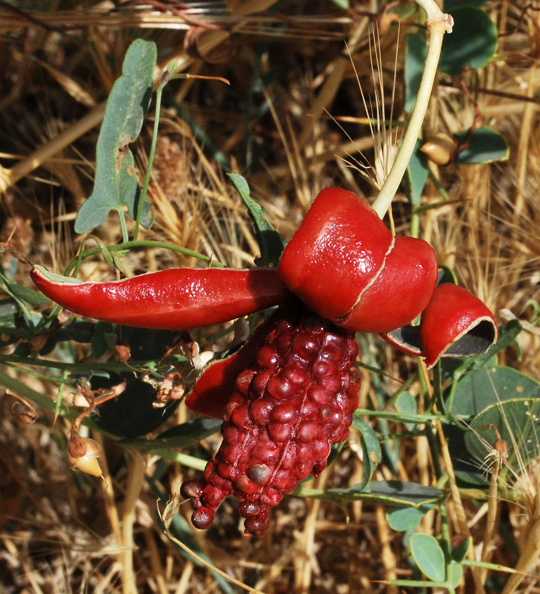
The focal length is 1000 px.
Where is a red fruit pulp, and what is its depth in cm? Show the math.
Pixel: (280, 419)
Opposite edges: (206, 527), (336, 326)
Size in pixels = sqrt((336 - 206)^2 + (527 - 326)^2) = 239 px
Physical size: about 3.4 cm
Depth = focal length * physical size / size in pixels = 1000 * 3.4 / 239 = 14.2 cm
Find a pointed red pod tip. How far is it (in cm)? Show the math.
Pixel: (167, 296)
Opposite edges: (43, 293), (288, 294)
Size in pixels = sqrt((288 - 43)^2 + (294 - 293)^2) = 245 px
Physical size: about 3.5 cm
Depth = focal length * physical size / size in pixels = 1000 * 3.5 / 245 = 14.3 cm
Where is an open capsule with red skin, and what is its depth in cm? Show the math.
Pixel: (312, 273)
Opposite edges: (41, 291), (476, 298)
Size in pixels = sqrt((476 - 41)^2 + (298 - 291)^2) = 435 px
Physical size: about 6.0 cm
Depth = focal length * physical size / size in pixels = 1000 * 6.0 / 435 = 13.8 cm
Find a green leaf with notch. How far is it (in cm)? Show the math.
Pixel: (119, 140)
Opposite edges: (96, 226), (142, 39)
Size in pixels = sqrt((142 - 96)^2 + (226 - 39)^2) = 193 px
Physical size: about 3.3 cm
Depth = focal length * physical size / size in pixels = 1000 * 3.3 / 193 = 17.1 cm
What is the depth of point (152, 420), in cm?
19.1
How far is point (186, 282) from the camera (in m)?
0.142
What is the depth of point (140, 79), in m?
0.170
